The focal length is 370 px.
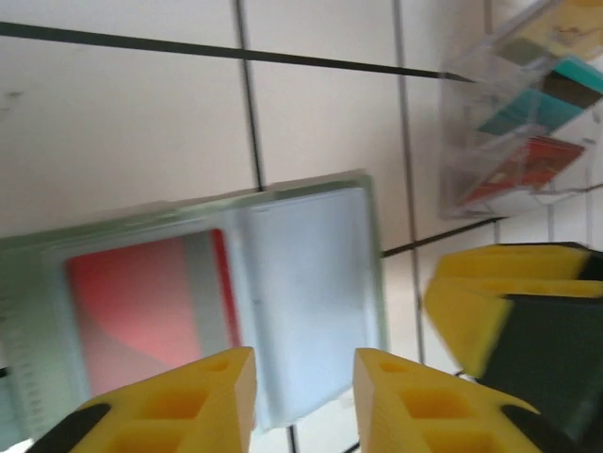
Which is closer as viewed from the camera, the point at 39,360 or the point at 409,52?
the point at 39,360

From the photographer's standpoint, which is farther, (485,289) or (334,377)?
(334,377)

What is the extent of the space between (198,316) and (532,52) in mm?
210

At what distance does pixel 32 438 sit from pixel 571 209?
0.442 metres

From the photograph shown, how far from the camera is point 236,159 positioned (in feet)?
0.498

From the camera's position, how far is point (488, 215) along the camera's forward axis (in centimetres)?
26.0

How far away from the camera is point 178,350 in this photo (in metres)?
0.138

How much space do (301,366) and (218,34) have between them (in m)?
0.146

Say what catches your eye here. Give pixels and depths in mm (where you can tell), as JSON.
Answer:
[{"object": "clear plastic tray", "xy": [523, 124]}, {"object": "card holder", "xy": [311, 284], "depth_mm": 174}]

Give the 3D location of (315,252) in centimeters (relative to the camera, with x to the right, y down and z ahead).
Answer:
(0.7, 1.1, 17.5)

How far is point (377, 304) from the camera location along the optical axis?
20.2 cm

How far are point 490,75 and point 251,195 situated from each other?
159 millimetres

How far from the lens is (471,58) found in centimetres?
22.3

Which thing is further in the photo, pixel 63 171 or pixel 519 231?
pixel 519 231

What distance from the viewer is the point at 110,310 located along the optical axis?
0.409 feet

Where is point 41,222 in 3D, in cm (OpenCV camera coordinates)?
(-8.0, -0.2, 11.4)

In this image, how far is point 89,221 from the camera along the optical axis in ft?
0.399

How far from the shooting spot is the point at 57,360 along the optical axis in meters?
0.117
